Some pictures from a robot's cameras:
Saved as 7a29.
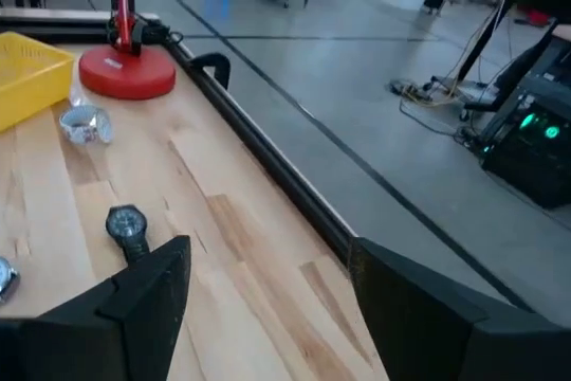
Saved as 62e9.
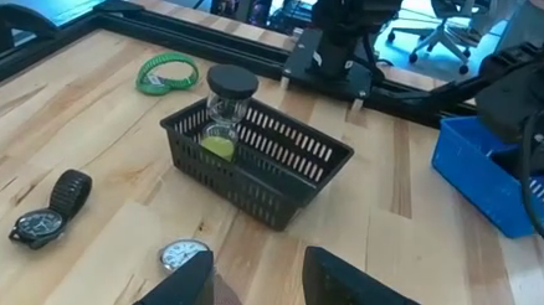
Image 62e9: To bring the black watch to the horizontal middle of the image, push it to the right.
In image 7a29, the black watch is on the left.
